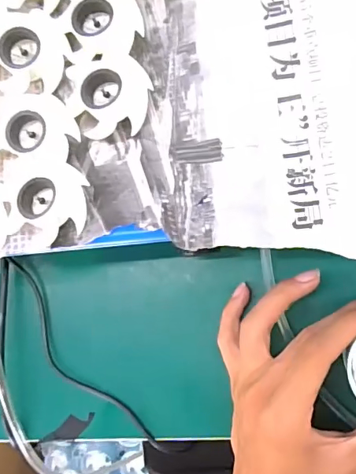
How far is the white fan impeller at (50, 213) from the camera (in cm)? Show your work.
Edge pixels: (44, 160), (44, 249)
Actual size ≈ 4.6 cm
Size in pixels = 249 − 160 = 89 px
Focal length ≈ 470 px
Distance = focal length × actual size ÷ size in pixels = 470 × 4.6 ÷ 89 = 24.3 cm
